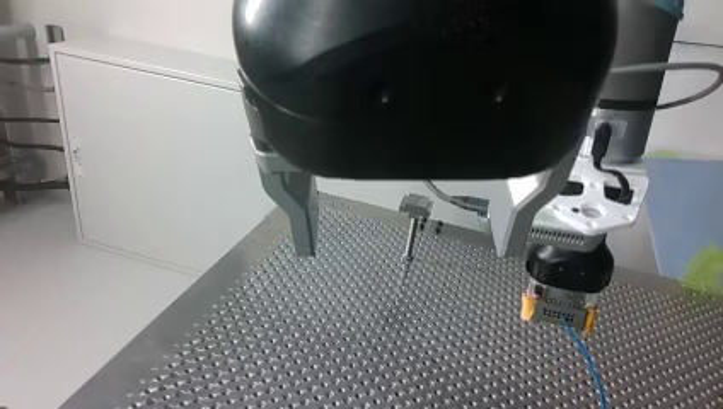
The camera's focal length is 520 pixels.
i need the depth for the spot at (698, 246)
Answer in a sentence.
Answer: From the lens, the spot at (698, 246) is about 1.00 meters away.
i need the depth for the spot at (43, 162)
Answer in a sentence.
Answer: From the lens, the spot at (43, 162) is about 2.11 meters away.
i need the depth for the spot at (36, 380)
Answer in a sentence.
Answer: From the lens, the spot at (36, 380) is about 1.39 meters away.
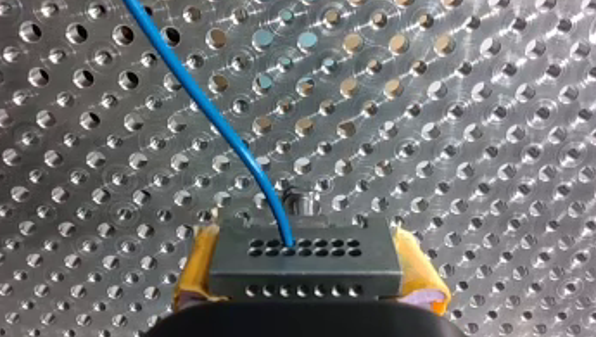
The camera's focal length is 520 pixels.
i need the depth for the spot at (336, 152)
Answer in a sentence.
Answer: From the lens, the spot at (336, 152) is about 0.25 meters away.
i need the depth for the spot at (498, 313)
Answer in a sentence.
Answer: From the lens, the spot at (498, 313) is about 0.30 meters away.
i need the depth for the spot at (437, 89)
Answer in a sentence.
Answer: From the lens, the spot at (437, 89) is about 0.24 meters away.
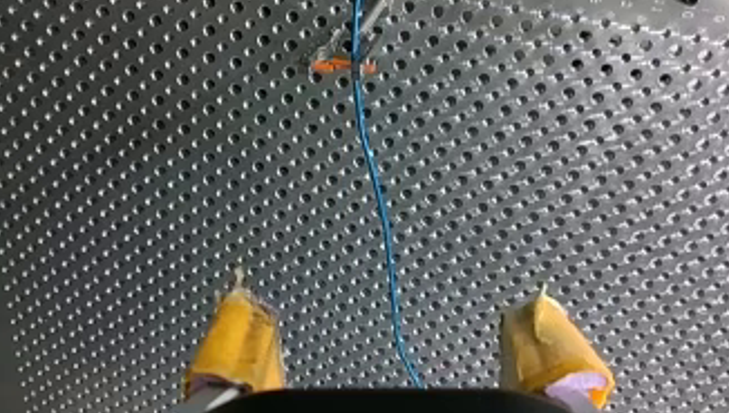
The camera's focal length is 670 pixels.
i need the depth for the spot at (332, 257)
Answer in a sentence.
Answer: From the lens, the spot at (332, 257) is about 0.57 meters away.
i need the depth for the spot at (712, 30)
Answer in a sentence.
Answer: From the lens, the spot at (712, 30) is about 0.44 meters away.
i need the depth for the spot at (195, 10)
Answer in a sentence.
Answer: From the lens, the spot at (195, 10) is about 0.49 meters away.
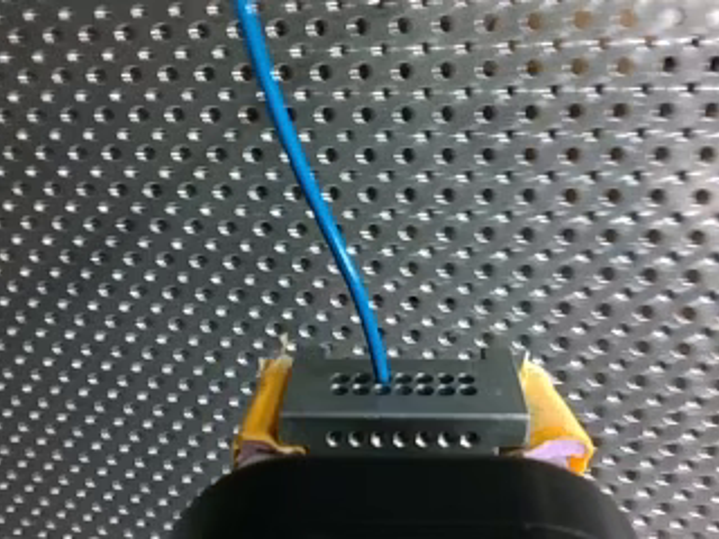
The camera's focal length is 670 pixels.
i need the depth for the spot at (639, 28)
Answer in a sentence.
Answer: From the lens, the spot at (639, 28) is about 0.30 meters away.
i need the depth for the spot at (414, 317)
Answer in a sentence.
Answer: From the lens, the spot at (414, 317) is about 0.37 meters away.
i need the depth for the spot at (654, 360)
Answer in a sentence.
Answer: From the lens, the spot at (654, 360) is about 0.35 meters away.
